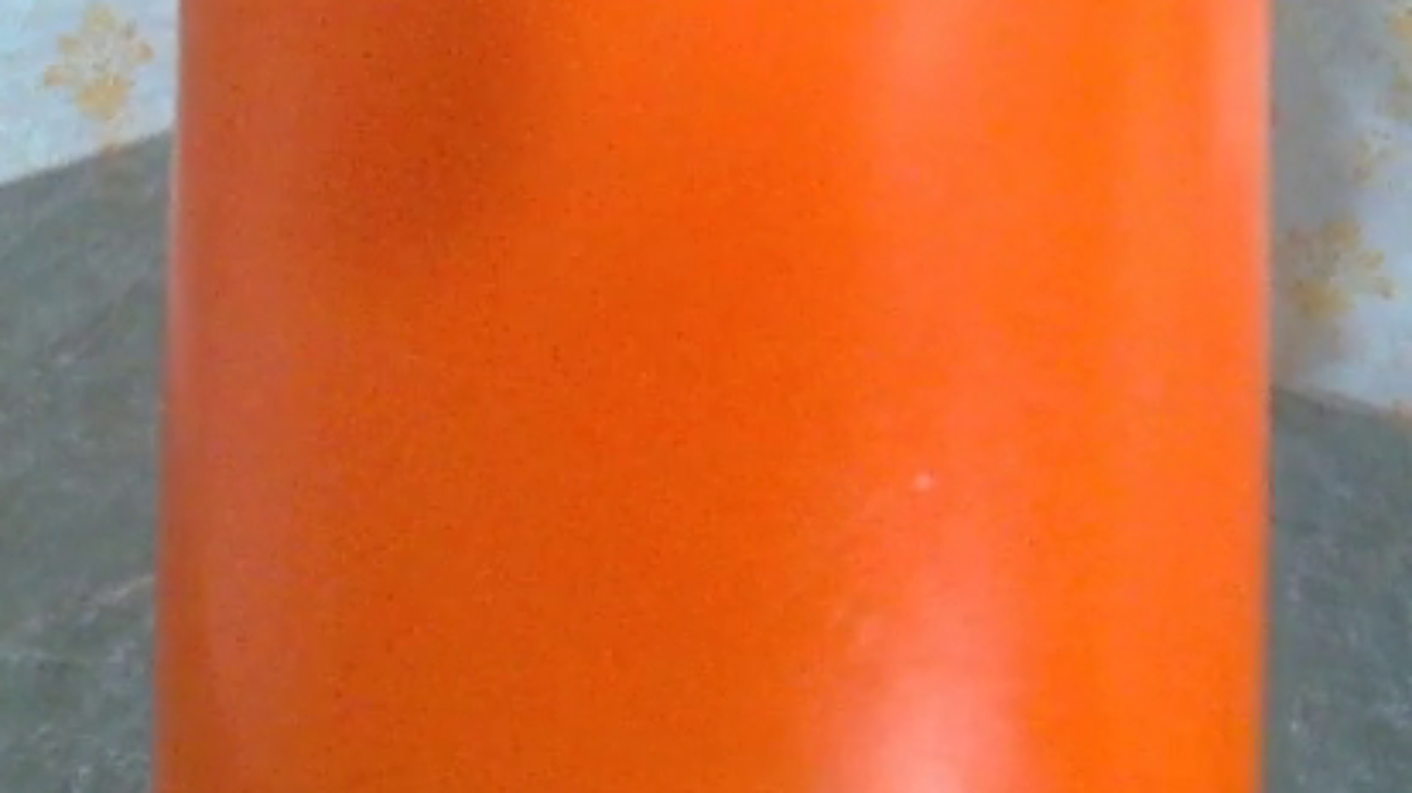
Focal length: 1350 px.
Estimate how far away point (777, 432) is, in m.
0.050
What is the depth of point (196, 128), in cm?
6.0
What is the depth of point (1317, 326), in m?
0.610
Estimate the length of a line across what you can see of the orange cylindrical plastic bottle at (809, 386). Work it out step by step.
Physical size ≈ 4.9 cm
Opposite edges: (172, 386), (1263, 386)
Size in pixels = 1263 − 172 = 1091 px
